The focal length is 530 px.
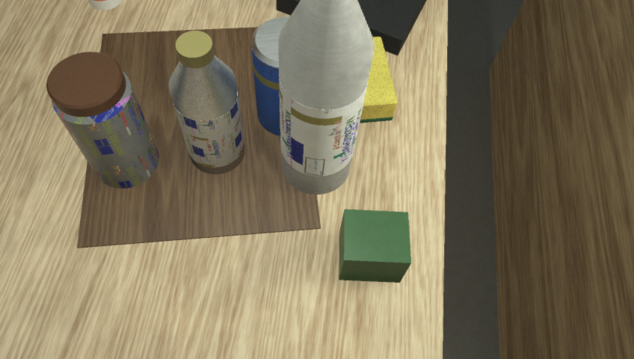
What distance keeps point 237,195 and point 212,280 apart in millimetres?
93

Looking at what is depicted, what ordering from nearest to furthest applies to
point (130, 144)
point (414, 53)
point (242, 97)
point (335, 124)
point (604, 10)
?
point (335, 124) < point (130, 144) < point (242, 97) < point (414, 53) < point (604, 10)

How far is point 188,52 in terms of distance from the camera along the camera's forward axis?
0.43 meters

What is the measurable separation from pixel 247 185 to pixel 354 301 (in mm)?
165

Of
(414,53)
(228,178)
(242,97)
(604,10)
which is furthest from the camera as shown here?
(604,10)

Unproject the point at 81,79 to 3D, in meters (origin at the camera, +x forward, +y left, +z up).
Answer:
(0.442, 0.198, 0.084)

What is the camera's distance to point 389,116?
1.982 feet

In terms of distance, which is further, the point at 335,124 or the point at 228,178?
the point at 228,178

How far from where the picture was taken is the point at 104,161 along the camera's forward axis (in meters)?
0.50

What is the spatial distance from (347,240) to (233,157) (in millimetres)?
158

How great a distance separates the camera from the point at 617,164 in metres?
0.79

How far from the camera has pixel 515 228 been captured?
3.838 feet

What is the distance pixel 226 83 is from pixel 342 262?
0.19 m

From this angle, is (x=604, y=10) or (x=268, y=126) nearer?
(x=268, y=126)

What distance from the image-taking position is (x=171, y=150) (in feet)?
1.89

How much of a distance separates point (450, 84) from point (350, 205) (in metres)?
1.08

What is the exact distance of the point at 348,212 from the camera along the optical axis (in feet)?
1.61

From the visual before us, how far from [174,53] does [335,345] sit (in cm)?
39.6

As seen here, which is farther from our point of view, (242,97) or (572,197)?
(572,197)

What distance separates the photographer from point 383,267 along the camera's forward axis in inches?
18.95

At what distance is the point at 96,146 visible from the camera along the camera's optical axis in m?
0.47

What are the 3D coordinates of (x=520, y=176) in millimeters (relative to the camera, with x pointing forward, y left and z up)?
(1182, -458, 8)

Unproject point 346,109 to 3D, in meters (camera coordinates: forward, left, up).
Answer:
(0.436, -0.024, 0.058)
